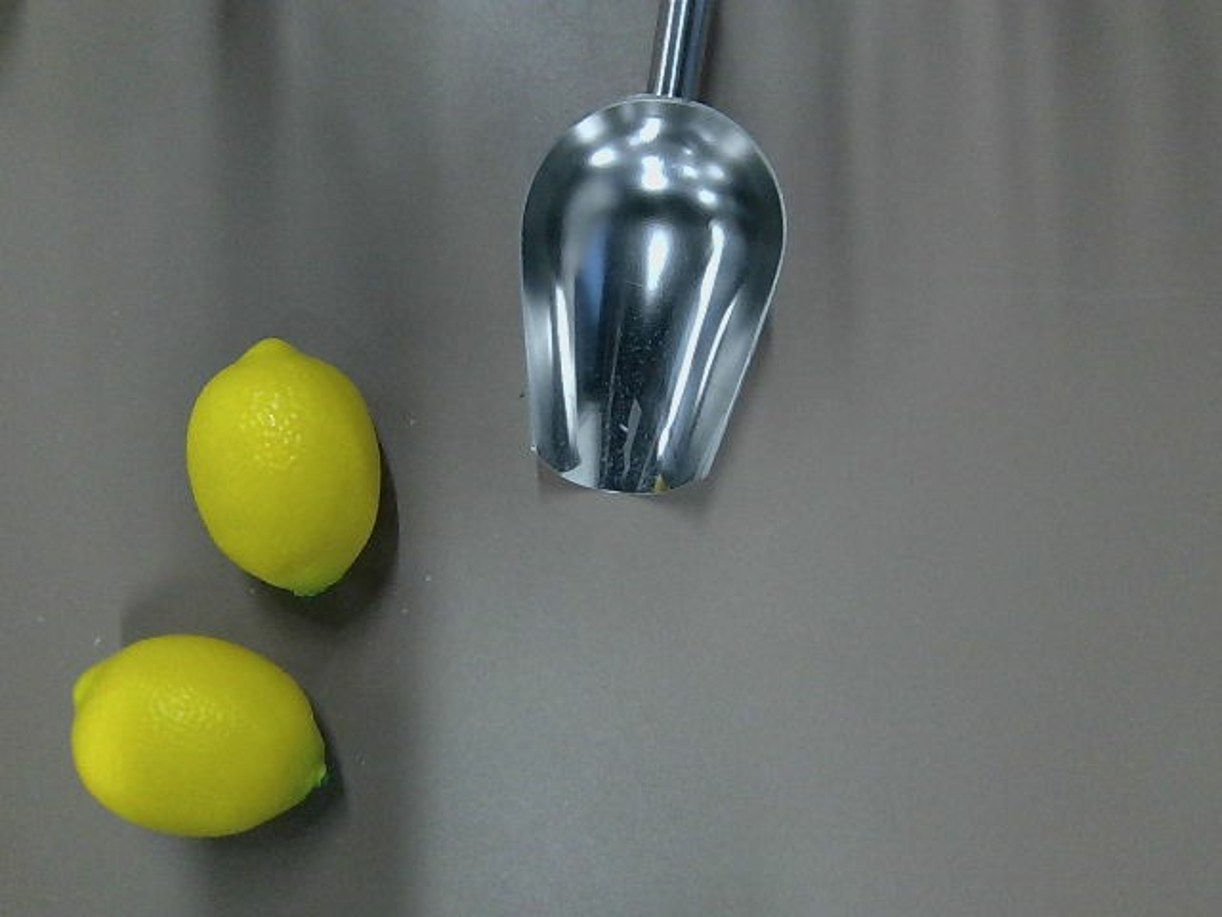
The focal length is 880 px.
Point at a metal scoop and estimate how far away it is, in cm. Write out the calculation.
Position in the image: (655, 214)
Edges: (524, 246), (781, 246)
Size in pixels = 781 - 524 = 257 px
Actual size ≈ 9.6 cm
Depth = focal length · actual size / size in pixels = 880 · 9.6 / 257 = 32.9 cm
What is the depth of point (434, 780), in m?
0.366
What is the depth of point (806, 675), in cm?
37.1
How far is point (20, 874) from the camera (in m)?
0.361
